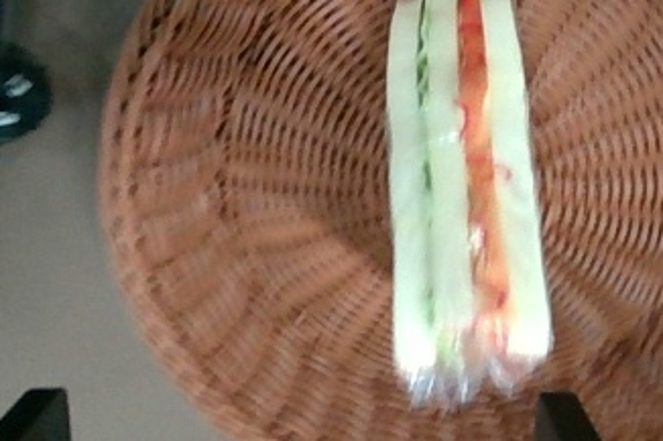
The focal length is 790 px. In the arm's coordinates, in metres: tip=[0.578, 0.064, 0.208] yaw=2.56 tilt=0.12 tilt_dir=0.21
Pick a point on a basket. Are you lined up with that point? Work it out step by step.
Basket: pixel (202, 263)
Where the gripper would land: (374, 159)
Offset right in the picture ~ -0.077 m
Offset up in the picture ~ -0.046 m
Picture right, in the arm's axes = (cos(yaw), sin(yaw)) = (cos(2.56), sin(2.56)) = (-0.836, 0.549)
Picture up, in the arm's axes = (-sin(yaw), cos(yaw)) = (-0.549, -0.836)
Move = offset right * picture right + offset up * picture up = -0.077 * (-0.836, 0.549) + (-0.046) * (-0.549, -0.836) = (0.090, -0.004) m
Target = tip + move = (0.578, 0.064) + (0.090, -0.004) = (0.668, 0.060) m
Length of the move = sqrt(0.090**2 + (-0.004)**2) = 0.090 m
Lined up (within 0.02 m)? 0.090 >= 0.02, so no
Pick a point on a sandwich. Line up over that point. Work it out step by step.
Sandwich: pixel (464, 187)
Where the gripper would land: (374, 159)
Offset right in the picture ~ 0.036 m
Offset up in the picture ~ 0.013 m (as if seen from straight overhead; perspective puts the point's pixel below the landing spot)
Picture right, in the arm's axes = (cos(yaw), sin(yaw)) = (cos(2.56), sin(2.56)) = (-0.836, 0.549)
Picture up, in the arm's axes = (-sin(yaw), cos(yaw)) = (-0.549, -0.836)
Move = offset right * picture right + offset up * picture up = 0.036 * (-0.836, 0.549) + 0.013 * (-0.549, -0.836) = (-0.037, 0.009) m
Target = tip + move = (0.578, 0.064) + (-0.037, 0.009) = (0.541, 0.073) m
Length of the move = sqrt((-0.037)**2 + 0.009**2) = 0.038 m
Lined up already (within 0.02 m)? 0.038 >= 0.02, so no
